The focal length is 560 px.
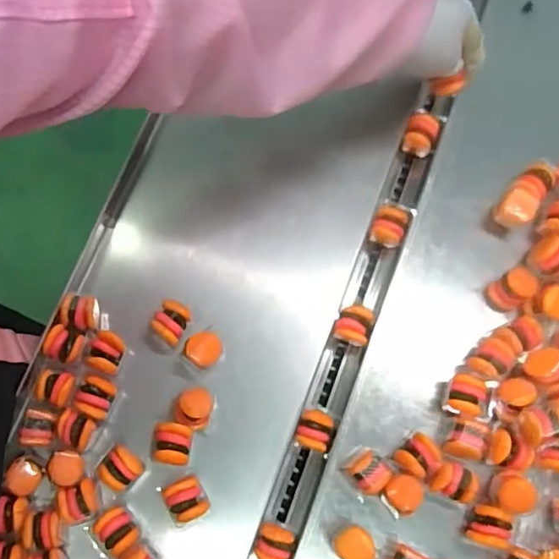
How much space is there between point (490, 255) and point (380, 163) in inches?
5.23

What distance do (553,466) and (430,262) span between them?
0.198 meters

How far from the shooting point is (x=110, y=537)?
1.346 ft

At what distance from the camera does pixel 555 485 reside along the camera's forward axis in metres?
0.482

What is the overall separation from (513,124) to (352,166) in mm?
697

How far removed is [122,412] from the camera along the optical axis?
470 millimetres

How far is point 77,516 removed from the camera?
1.352 feet

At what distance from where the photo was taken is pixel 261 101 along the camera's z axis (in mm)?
416

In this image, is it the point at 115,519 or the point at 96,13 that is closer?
the point at 96,13

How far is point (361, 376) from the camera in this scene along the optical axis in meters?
0.504

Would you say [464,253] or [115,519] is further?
[464,253]

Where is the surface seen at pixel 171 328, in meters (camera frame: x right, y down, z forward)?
(-0.094, 0.043, 0.468)

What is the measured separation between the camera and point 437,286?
21.15 inches

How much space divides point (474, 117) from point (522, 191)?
70.1 cm

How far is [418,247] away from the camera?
1.775 ft

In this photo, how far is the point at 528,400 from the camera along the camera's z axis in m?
0.471

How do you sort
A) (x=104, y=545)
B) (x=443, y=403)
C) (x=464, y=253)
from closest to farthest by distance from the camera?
(x=104, y=545), (x=443, y=403), (x=464, y=253)

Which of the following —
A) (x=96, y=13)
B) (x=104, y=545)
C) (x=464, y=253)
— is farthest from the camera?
(x=464, y=253)

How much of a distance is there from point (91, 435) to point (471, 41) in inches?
18.44

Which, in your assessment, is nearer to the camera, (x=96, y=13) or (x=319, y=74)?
(x=96, y=13)

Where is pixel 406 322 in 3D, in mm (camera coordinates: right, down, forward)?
(113, 43, 528)

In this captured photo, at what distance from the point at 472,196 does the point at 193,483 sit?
37.8 cm

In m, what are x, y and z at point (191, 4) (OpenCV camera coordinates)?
(-0.055, -0.160, 0.349)
